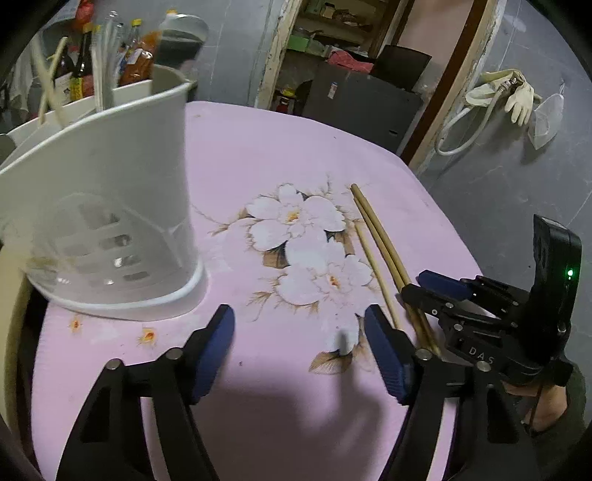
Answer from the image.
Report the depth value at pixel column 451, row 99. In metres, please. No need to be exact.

About 0.61 metres from the camera.

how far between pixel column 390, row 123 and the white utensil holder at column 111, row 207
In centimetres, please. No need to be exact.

Straight line: 137 centimetres.

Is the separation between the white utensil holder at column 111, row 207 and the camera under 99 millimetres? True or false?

True.

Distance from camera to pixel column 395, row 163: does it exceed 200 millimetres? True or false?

True.

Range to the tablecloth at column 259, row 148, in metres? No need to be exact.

About 0.28 metres from the camera.

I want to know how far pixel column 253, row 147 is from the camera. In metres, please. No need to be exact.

Around 0.28 metres.

